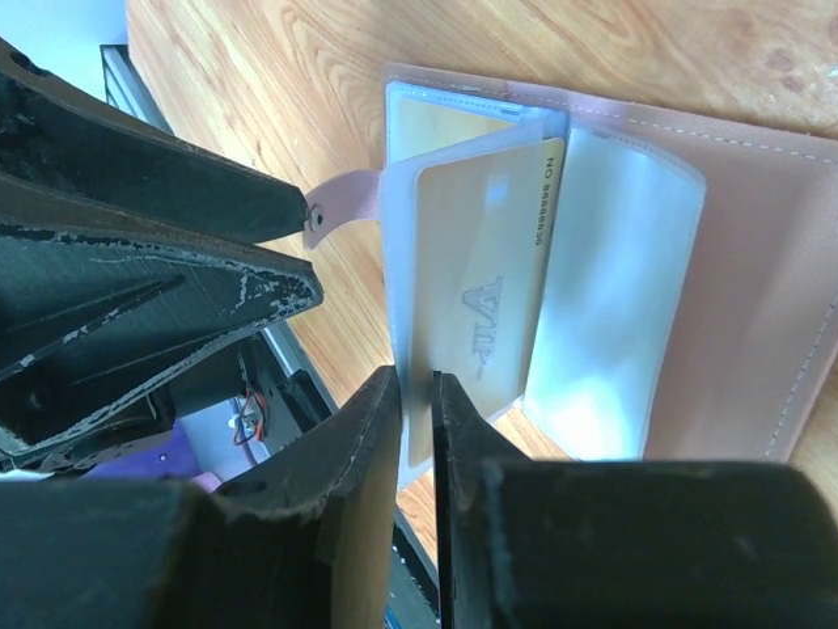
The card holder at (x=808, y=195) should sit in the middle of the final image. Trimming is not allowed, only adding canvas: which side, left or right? right
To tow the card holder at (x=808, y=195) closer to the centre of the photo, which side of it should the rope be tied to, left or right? left
